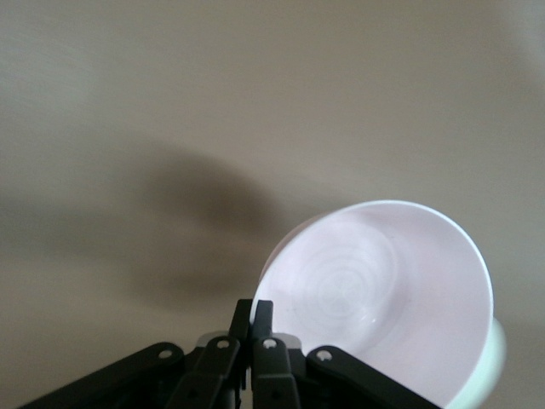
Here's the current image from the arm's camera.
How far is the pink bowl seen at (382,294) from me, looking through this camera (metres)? Around 0.184 m
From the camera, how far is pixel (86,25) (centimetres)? Around 20.7 cm
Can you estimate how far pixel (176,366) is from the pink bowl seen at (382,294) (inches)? Around 4.7 in
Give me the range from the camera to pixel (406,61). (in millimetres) Around 284 mm
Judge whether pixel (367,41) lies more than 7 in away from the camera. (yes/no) Yes
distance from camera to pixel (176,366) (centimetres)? Around 10.8 cm
